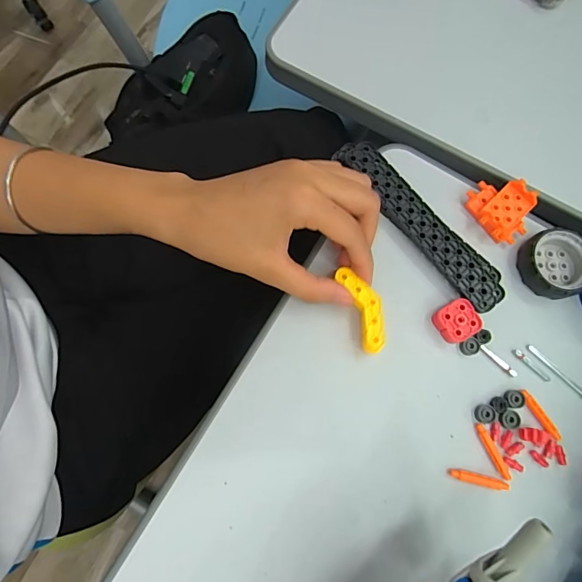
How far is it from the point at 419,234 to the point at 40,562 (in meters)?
0.912

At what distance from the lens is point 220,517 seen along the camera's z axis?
0.261 meters

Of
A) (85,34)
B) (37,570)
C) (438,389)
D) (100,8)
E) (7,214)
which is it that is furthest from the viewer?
(85,34)

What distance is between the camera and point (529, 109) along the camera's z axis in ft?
1.603

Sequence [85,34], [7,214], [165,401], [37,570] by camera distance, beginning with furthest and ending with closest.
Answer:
[85,34], [37,570], [165,401], [7,214]

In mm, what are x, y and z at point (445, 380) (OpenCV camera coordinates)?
(105, 61, 288)

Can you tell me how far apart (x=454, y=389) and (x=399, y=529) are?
9.5 cm

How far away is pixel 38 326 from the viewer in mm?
374

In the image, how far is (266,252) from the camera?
26.0 centimetres

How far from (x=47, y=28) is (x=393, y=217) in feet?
3.902

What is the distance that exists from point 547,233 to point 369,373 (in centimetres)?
16.3

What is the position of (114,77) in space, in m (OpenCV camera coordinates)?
(-0.418, -0.506, 1.033)

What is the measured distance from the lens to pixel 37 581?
2.577 ft

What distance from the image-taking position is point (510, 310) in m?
0.301

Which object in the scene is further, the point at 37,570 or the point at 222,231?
the point at 37,570

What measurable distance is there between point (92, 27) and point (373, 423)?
49.22 inches

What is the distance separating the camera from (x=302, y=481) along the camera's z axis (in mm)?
270

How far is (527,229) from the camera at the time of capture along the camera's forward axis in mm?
317

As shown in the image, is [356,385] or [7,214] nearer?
[356,385]

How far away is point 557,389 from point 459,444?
0.081 metres

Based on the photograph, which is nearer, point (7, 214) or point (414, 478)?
point (414, 478)

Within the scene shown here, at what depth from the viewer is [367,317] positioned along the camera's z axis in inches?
11.19

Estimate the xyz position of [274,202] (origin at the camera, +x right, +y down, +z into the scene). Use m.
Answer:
(-0.009, -0.050, 0.244)
